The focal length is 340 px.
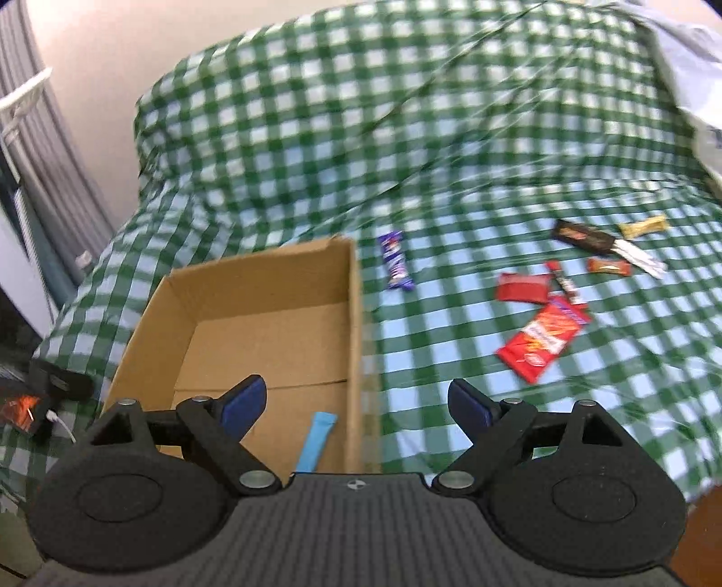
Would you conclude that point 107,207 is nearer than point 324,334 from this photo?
No

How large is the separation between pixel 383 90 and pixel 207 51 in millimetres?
385

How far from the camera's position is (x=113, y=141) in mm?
702

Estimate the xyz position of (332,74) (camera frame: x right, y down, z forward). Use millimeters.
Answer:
(-46, -419, 519)

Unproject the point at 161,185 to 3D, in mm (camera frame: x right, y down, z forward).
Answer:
(-417, -249, 603)

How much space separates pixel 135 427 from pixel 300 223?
24.12 inches

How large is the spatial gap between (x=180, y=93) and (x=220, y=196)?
0.809ft

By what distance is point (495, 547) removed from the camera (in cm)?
3.8

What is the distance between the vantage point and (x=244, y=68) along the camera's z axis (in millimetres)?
507

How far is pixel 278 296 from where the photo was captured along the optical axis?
0.464 meters

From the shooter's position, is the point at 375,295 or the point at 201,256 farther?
the point at 201,256

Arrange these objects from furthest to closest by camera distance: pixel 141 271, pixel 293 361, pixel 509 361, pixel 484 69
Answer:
pixel 484 69
pixel 141 271
pixel 293 361
pixel 509 361

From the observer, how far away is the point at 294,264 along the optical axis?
0.425 metres

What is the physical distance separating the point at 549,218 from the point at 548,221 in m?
0.011

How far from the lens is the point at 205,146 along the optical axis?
0.578 metres

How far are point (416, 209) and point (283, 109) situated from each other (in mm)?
320

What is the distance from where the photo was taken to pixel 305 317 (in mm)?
463

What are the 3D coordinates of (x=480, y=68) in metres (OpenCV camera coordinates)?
(0.232, -0.440, 0.494)

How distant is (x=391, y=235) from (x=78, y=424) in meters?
0.549

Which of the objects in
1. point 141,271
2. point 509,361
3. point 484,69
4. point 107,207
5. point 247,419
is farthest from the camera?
point 107,207

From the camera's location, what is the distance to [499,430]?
0.075m

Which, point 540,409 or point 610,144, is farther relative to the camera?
point 610,144

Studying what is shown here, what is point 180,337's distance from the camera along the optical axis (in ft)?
1.463
